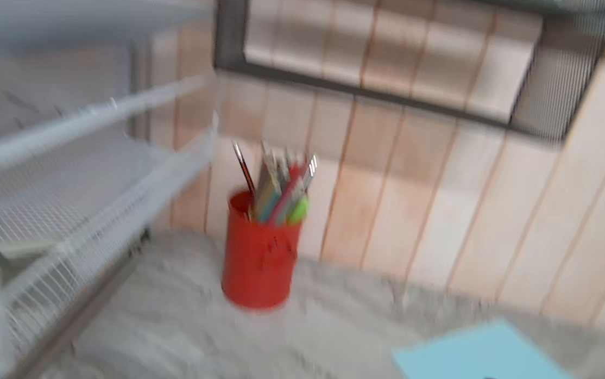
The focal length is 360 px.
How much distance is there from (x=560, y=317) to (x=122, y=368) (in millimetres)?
578

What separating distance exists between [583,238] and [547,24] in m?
0.280

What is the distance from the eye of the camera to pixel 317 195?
1.717 ft

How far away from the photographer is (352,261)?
555mm

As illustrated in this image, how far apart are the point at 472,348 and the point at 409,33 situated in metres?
0.364

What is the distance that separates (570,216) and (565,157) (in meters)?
0.080

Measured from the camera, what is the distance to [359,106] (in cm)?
47.6

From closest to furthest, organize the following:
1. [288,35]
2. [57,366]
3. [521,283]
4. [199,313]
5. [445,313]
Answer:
1. [57,366]
2. [199,313]
3. [288,35]
4. [445,313]
5. [521,283]

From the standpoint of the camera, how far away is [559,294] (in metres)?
0.542

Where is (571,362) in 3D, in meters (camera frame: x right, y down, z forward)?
(0.333, 0.201, 0.459)

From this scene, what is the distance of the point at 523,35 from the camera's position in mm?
429

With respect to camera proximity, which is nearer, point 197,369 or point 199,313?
point 197,369

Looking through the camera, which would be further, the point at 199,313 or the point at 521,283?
the point at 521,283

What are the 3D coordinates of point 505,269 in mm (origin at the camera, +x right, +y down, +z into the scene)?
(296, 110, 537)

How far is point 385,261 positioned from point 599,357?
28.8cm

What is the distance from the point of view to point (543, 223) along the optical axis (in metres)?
0.508

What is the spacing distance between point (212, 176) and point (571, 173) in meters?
0.483

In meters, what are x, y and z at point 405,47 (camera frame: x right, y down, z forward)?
(0.125, -0.162, 0.447)

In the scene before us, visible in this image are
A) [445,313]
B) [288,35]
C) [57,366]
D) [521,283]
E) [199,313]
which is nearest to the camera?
[57,366]

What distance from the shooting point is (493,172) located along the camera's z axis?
490mm

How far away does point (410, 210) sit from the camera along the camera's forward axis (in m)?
0.520

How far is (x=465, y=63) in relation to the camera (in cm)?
44.6

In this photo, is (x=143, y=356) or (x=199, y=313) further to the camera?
(x=199, y=313)
